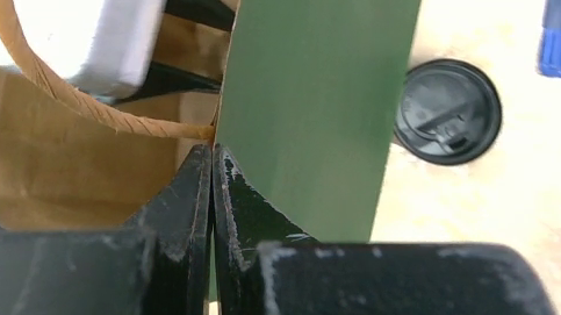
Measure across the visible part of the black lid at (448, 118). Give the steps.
Actual size ~ 9.3 cm
Edges: (437, 163), (464, 62)
Size in the image = sqrt((464 - 437)**2 + (163 - 62)**2) = 105 px
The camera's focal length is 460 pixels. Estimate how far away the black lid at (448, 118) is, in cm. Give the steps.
Depth = focal length * actual size / size in the image = 460 * 9.3 / 105 = 40.7 cm
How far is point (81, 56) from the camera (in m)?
0.10
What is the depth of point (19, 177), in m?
0.21
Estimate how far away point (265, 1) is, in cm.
15.8
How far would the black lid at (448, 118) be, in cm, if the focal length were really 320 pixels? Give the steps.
Depth = focal length * actual size / size in the image = 320 * 9.3 / 105 = 28.3 cm
